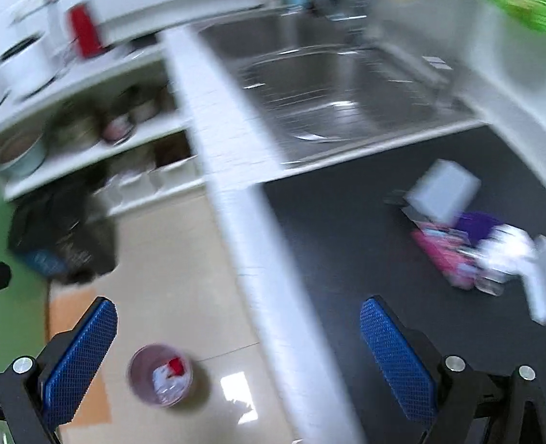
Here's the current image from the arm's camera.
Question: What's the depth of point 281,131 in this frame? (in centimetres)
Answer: 40.4 centimetres.

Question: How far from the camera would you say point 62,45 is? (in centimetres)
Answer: 85.2 centimetres.

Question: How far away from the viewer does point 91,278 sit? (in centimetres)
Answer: 116.9 centimetres.

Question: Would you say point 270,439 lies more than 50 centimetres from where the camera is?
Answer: Yep.

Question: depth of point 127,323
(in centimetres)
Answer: 105.7 centimetres.

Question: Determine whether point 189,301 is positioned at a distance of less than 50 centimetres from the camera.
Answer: Nope.

